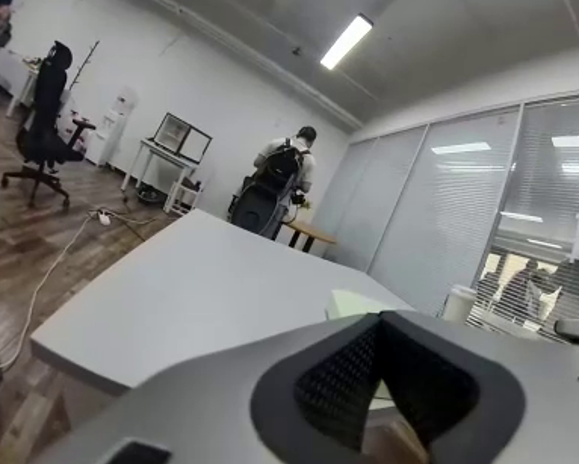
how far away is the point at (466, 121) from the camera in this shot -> It's about 1.50 metres away.
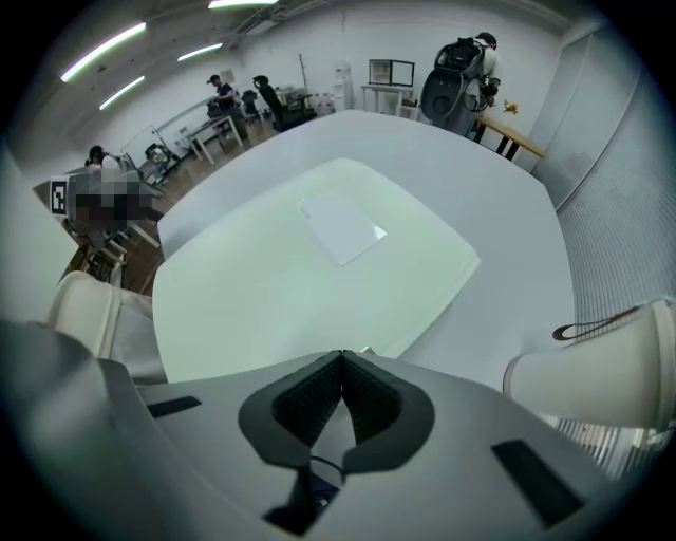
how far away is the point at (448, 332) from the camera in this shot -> It's about 0.16 metres away.
